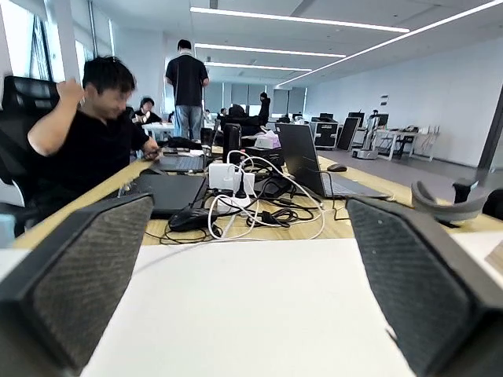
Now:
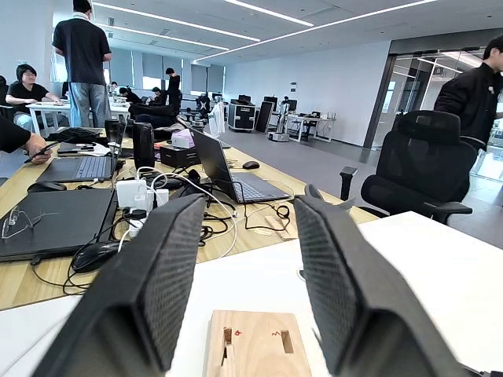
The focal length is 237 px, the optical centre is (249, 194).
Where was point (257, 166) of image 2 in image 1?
[344, 169]
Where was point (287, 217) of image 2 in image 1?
hidden
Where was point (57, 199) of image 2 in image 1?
[161, 178]
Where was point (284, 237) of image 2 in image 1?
hidden
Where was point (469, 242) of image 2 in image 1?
out of view
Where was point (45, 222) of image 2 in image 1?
[151, 192]
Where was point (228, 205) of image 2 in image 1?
[313, 198]
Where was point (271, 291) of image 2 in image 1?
hidden
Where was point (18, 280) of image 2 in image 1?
hidden
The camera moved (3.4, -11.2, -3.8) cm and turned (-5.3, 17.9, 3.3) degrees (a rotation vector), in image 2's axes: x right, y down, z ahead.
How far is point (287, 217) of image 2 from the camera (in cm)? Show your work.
Match in image 1: hidden, so can't triangulate
Depth ~ 81.7 cm
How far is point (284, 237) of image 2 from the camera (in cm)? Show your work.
Match in image 1: hidden, so can't triangulate
Depth ~ 70.6 cm
